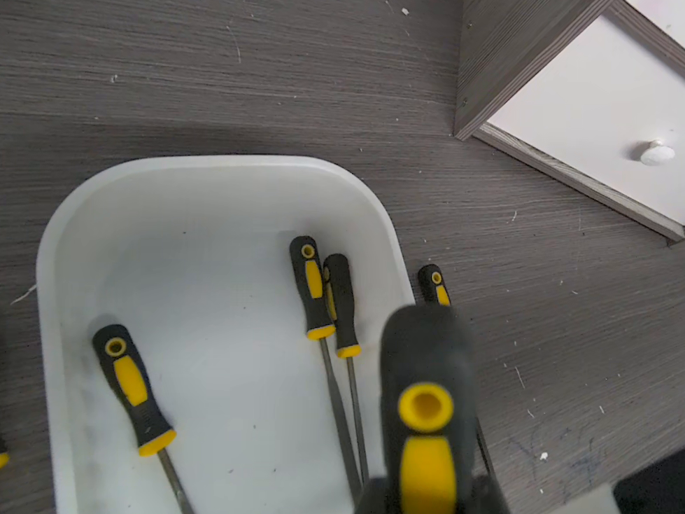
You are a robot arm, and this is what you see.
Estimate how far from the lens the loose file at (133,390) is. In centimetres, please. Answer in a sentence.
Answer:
In this image, the depth of the loose file at (133,390) is roughly 24.5 centimetres.
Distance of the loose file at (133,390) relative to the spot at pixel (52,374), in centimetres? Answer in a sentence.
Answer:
distance from the spot at pixel (52,374) to the loose file at (133,390) is roughly 5.5 centimetres
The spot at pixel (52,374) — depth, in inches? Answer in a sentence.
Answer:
The estimated depth of the spot at pixel (52,374) from the camera is 7.6 inches.
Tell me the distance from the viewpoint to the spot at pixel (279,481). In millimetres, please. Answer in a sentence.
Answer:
Seen from the camera, the spot at pixel (279,481) lies at a depth of 267 millimetres.
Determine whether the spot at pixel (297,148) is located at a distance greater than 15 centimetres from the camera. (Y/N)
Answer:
Y
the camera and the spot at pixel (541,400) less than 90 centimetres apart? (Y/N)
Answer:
Y
